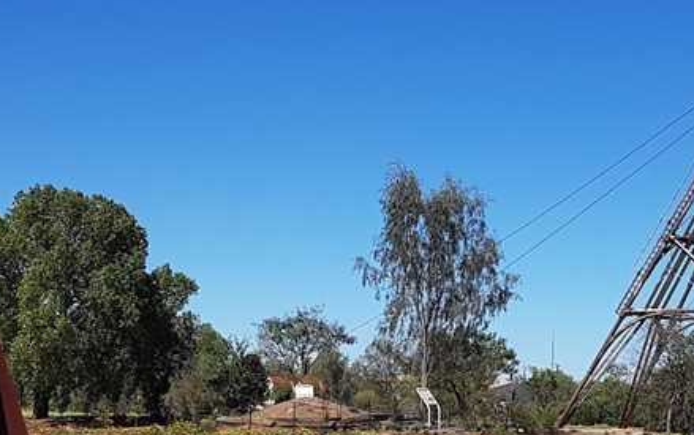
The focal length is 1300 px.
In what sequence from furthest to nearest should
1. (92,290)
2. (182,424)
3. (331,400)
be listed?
(331,400) → (92,290) → (182,424)

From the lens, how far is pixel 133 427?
50.1m

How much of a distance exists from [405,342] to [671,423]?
97.2ft

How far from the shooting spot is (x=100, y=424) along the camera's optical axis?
55.2 m

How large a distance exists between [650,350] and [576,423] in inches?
430

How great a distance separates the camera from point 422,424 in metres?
53.3

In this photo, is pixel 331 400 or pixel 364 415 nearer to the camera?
pixel 364 415

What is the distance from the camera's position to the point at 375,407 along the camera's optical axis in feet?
252

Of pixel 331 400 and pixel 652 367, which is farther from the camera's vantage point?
pixel 331 400

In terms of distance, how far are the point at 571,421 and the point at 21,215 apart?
27.3m

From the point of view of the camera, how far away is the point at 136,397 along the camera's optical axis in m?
80.7

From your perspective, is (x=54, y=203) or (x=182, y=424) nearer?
(x=182, y=424)

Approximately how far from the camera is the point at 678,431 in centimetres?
2809

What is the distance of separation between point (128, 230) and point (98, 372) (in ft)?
22.4

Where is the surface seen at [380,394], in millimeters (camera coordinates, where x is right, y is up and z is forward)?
(1754, -9365, 68801)

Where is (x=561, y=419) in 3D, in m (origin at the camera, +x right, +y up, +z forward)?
(8.85, -8.35, 53.09)

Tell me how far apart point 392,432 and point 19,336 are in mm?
19449

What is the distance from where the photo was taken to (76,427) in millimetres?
51949

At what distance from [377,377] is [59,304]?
15.8 meters

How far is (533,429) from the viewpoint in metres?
49.8

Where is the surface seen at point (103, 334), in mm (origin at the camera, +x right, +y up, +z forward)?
(-10718, -5194, 58630)

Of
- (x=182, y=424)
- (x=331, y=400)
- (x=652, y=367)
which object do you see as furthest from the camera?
(x=331, y=400)

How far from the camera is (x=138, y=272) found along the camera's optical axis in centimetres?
6054
